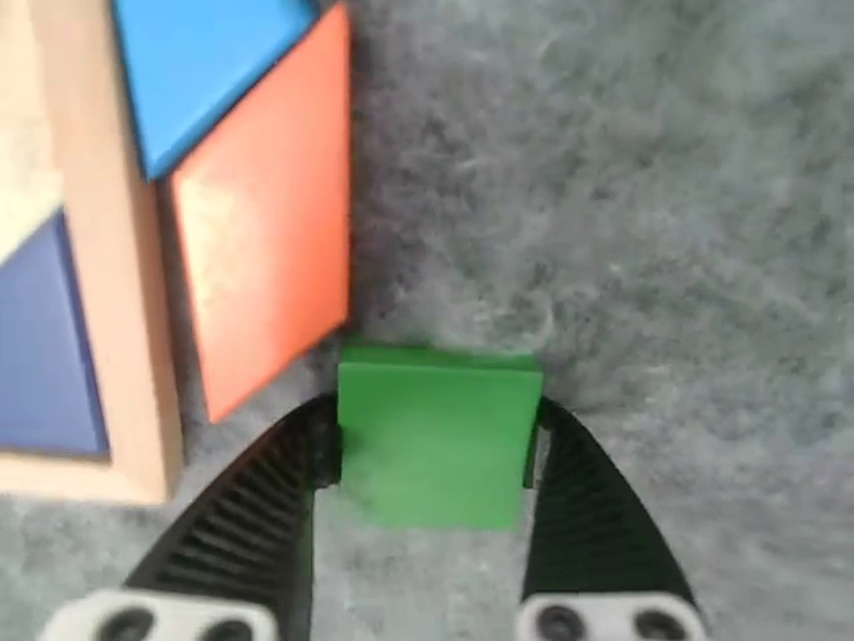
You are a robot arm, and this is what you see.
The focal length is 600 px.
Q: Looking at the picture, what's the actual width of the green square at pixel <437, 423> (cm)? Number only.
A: 4
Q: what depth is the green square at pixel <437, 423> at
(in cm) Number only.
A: 12
